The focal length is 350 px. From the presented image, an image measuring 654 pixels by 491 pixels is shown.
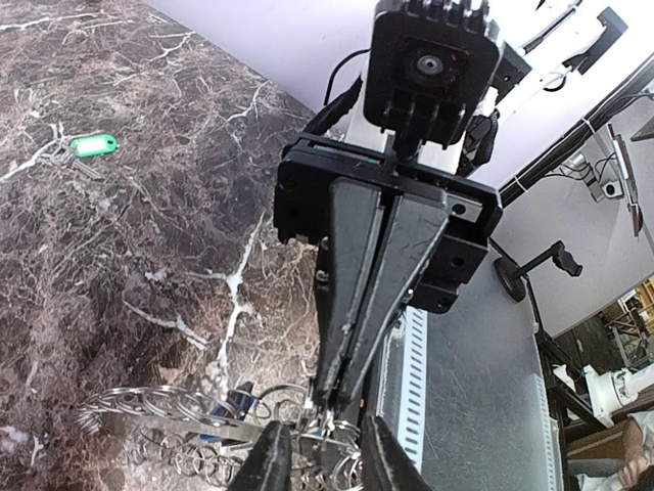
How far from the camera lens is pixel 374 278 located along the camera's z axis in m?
0.116

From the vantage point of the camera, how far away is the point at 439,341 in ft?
1.394

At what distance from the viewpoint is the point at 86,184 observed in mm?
254

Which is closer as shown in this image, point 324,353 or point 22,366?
point 324,353

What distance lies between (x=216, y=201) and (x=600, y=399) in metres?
0.969

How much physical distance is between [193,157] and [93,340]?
0.225 metres

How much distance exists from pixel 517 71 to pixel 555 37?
0.515 feet

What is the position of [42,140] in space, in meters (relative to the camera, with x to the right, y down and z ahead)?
(-0.255, -0.098, 0.243)

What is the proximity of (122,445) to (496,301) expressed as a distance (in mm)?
643

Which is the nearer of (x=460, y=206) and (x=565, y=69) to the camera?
(x=460, y=206)

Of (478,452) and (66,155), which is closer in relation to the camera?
(66,155)

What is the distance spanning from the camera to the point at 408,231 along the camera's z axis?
0.398ft

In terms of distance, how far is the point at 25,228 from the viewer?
0.200m

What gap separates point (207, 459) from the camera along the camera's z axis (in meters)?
0.198

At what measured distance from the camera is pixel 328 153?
142 millimetres

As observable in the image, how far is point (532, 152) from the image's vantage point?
2.067ft

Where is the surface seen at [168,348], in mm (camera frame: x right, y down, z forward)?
(-108, 72, 229)
